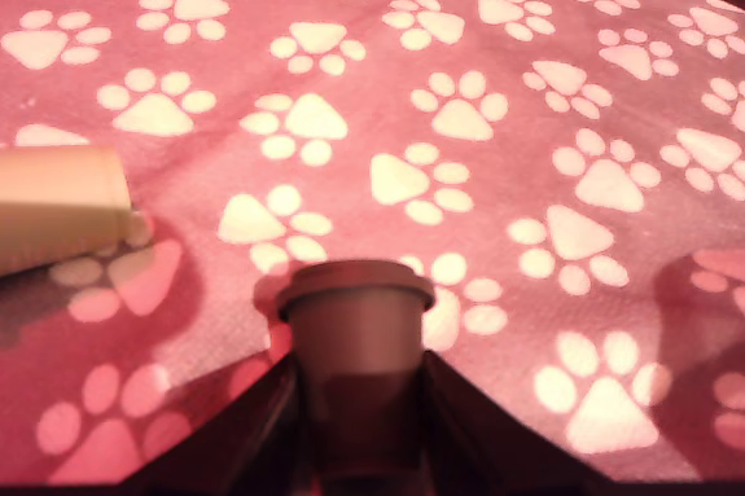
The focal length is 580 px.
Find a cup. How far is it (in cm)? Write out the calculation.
Location: (351, 312)
Endpoints: (355, 260), (355, 477)
Span in pixels = 477 - 260 = 217 px
True span ≈ 4.0 cm
Depth = focal length * true span / span in pixels = 580 * 4.0 / 217 = 10.7 cm
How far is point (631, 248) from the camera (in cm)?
17.1
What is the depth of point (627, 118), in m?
0.204
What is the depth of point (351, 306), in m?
0.112
